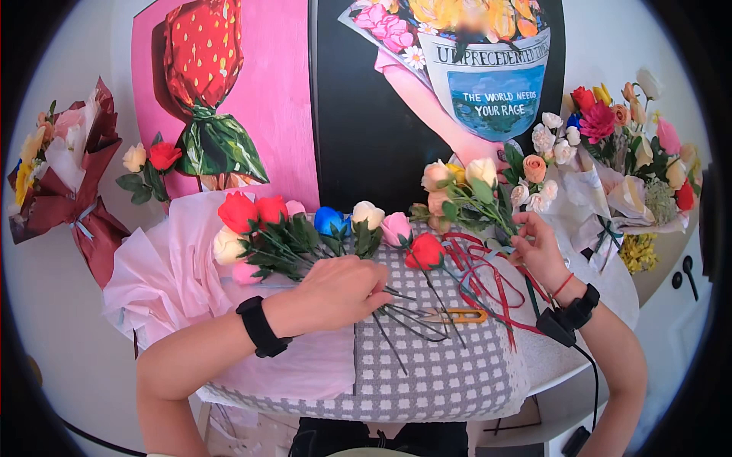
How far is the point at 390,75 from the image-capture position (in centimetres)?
31.1

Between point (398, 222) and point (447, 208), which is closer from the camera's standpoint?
point (447, 208)

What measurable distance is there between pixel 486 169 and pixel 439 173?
0.262ft

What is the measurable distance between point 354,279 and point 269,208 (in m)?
0.175

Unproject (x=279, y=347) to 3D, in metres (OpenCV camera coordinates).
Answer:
(-0.075, 0.114, 0.186)

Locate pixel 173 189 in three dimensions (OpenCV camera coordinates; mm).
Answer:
(-448, -81, 423)

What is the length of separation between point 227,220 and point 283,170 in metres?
0.168

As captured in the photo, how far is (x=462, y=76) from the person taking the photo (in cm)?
29.6

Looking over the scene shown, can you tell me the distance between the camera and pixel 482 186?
11.56 inches

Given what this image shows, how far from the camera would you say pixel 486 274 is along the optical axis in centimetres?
34.7

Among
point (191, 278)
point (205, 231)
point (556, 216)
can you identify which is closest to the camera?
point (191, 278)

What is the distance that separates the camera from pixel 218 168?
0.404 m

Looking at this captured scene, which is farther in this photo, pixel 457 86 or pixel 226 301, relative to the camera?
pixel 457 86

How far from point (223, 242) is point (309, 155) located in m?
0.211

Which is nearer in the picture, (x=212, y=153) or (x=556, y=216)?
(x=212, y=153)

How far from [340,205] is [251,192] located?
0.188m

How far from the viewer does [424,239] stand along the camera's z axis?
34.8cm

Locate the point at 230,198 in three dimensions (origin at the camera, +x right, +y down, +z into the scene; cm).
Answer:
(-17.5, -3.3, 27.8)

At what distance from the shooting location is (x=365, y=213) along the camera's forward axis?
37.1 cm

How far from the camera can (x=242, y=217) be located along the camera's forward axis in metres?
0.278

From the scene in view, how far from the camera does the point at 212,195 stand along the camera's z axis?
0.407m

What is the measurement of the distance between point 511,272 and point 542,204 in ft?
0.430

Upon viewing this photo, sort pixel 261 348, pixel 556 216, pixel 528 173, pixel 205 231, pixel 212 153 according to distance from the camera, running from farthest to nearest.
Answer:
1. pixel 556 216
2. pixel 212 153
3. pixel 205 231
4. pixel 528 173
5. pixel 261 348
